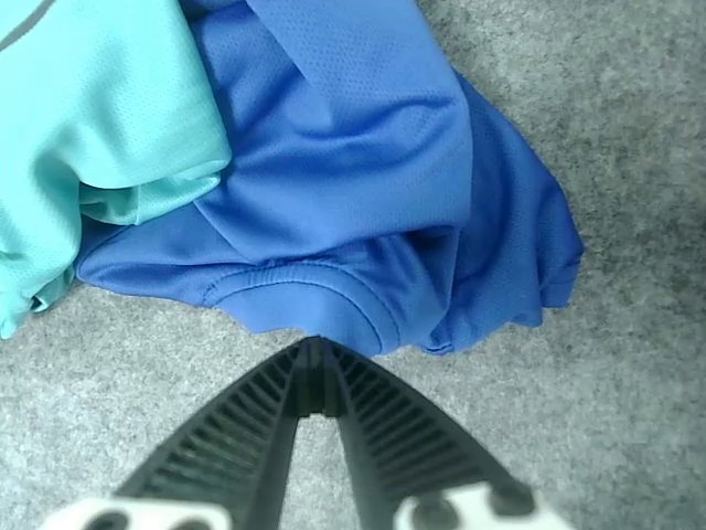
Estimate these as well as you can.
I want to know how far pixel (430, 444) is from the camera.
3.5 in
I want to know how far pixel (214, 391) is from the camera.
8.6 in
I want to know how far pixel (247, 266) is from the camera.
7.8 in
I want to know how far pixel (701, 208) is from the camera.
7.2 in
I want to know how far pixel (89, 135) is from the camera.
6.0 in
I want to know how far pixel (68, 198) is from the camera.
7.0 in
